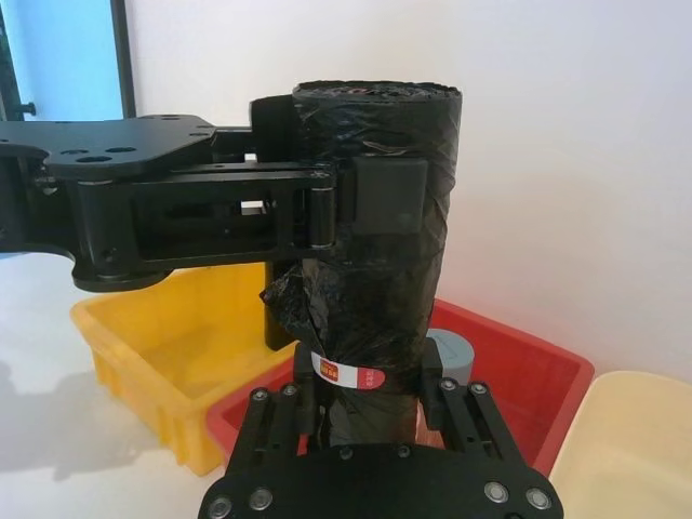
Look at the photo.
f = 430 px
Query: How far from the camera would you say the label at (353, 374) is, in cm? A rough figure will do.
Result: Approx. 14 cm
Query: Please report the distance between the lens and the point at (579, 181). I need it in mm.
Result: Approx. 364 mm
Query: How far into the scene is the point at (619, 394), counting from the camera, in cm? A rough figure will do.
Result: Approx. 33 cm
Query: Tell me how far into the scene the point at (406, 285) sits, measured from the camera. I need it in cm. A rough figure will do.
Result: Approx. 13 cm
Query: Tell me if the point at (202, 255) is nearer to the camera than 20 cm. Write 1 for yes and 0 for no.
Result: 1
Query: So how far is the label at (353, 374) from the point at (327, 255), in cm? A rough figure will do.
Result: Approx. 5 cm
